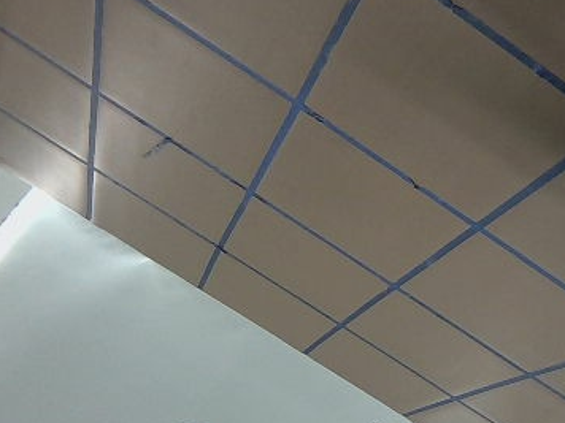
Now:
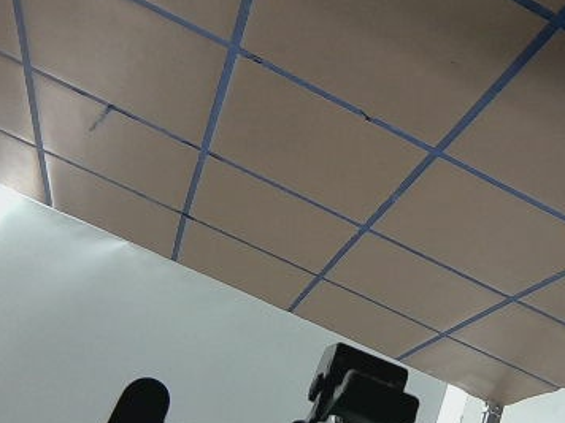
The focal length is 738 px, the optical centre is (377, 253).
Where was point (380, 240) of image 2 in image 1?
[407, 299]
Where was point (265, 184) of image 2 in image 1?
[304, 231]
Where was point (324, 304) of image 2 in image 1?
[340, 352]
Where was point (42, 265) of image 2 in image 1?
[65, 270]
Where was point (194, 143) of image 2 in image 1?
[242, 184]
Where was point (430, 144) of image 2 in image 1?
[473, 219]
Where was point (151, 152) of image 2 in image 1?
[198, 186]
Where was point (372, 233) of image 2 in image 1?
[400, 292]
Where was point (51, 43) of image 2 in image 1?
[123, 74]
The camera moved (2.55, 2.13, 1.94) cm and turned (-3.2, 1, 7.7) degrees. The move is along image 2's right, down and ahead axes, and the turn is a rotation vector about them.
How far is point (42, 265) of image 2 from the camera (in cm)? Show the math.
Match in image 1: (65, 270)
Lens distortion: small
With the camera's turn undone = (65, 270) rotated by (3.2, -1, -7.7) degrees = (53, 272)
Shift in x = 53 - 42 = 11 px
Pixels from centre = 53 - 377 = -324 px
Depth = (focal length × move right - pixels from centre × move ahead) / shift = (738 × 2.55 - (-324) × 1.94) / 11 = (1881.9 - (-628.56)) / 11 = 2510.46 / 11 = 228.2 cm
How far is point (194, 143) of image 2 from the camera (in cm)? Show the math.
Match in image 1: (242, 184)
Lens distortion: small
With the camera's turn undone = (242, 184) rotated by (3.2, -1, -7.7) degrees = (217, 162)
Shift in x = 217 - 194 = 23 px
Pixels from centre = 217 - 377 = -160 px
Depth = (focal length × move right - pixels from centre × move ahead) / shift = (738 × 2.55 - (-160) × 1.94) / 23 = (1881.9 - (-310.4)) / 23 = 2192.3 / 23 = 95.3 cm
